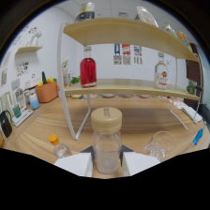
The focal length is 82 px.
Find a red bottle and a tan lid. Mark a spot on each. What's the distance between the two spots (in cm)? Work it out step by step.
Red bottle: at (88, 70), depth ~ 16.2 cm
Tan lid: at (106, 118), depth ~ 8.1 cm
Difference across the image ~ 9.5 cm
Depth difference = 16.2 - 8.1 = 8.1 cm
Total distance = sqrt(difference across the image**2 + depth difference**2) = sqrt(9.5**2 + 8.1**2) = 12.5 cm
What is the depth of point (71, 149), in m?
0.199
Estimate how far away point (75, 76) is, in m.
1.934
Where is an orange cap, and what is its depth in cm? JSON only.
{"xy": [54, 139], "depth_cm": 11.5}
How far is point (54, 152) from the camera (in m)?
0.117
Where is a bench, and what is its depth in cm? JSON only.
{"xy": [42, 136], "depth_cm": 22.7}
